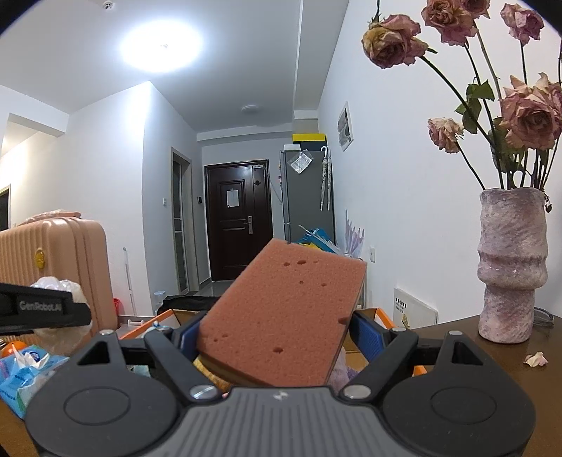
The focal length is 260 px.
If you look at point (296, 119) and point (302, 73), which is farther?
point (296, 119)

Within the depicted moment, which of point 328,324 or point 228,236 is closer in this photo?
point 328,324

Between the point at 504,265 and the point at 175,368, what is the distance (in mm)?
416

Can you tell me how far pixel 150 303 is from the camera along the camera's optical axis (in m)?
2.451

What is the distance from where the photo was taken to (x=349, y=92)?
5.608 ft

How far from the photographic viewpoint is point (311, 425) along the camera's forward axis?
0.045 meters

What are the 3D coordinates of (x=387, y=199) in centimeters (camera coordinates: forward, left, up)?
(133.9, -58.5, 29.9)

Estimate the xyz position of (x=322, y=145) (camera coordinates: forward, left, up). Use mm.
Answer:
(2839, -470, 1255)

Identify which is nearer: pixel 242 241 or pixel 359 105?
pixel 359 105

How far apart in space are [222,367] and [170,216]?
3369 mm

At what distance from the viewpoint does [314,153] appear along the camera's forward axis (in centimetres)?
277.6

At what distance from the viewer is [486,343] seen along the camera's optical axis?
30.5cm

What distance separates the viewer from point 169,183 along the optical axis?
308.2 centimetres

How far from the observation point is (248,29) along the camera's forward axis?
167.6 cm

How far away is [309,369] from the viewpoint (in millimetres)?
100

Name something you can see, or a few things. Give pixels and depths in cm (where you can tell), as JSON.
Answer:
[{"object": "pink sponge", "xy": [281, 316], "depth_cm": 12.2}, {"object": "desk", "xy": [492, 351]}]

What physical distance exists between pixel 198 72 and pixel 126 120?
0.957m
